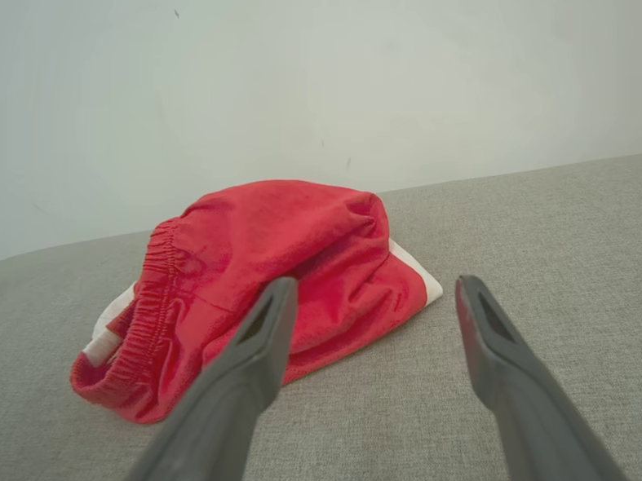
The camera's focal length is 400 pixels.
| camera range to the spot at (290, 156) (cm) | 67.7 |
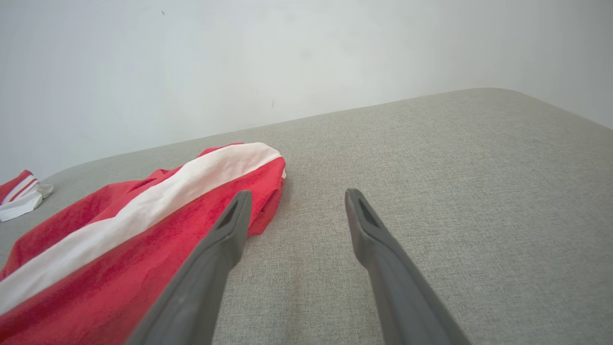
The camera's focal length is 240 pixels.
| camera range to the spot at (419, 223) (cm) | 19.6 |
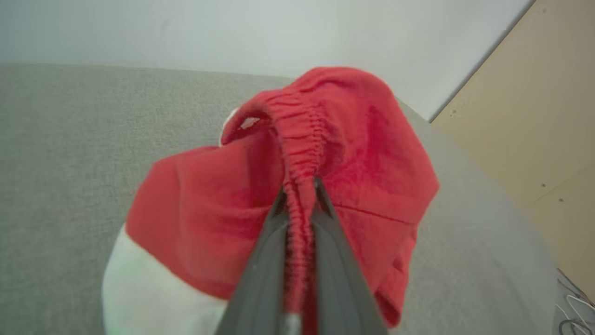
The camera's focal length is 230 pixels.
| camera range to the spot at (455, 99) (cm) | 110.6 |
